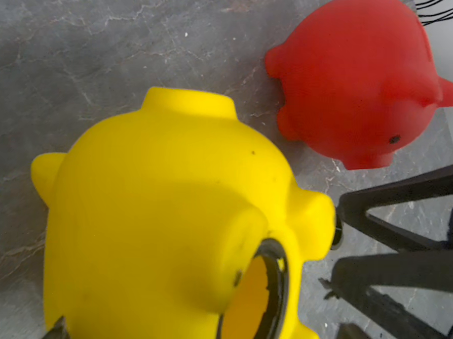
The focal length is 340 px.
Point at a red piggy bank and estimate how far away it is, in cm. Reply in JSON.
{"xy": [356, 78], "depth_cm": 21.7}
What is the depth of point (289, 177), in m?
0.120
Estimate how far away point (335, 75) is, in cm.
22.5
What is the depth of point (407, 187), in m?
0.181
